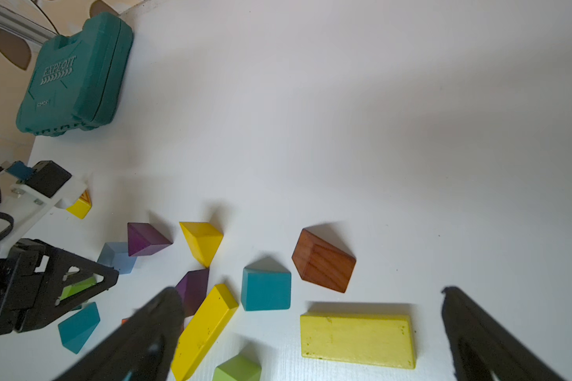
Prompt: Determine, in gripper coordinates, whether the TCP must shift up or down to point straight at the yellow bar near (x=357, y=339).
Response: down

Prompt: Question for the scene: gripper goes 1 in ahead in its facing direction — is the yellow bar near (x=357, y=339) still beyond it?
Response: yes

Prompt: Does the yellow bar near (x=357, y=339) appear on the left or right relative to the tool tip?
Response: right

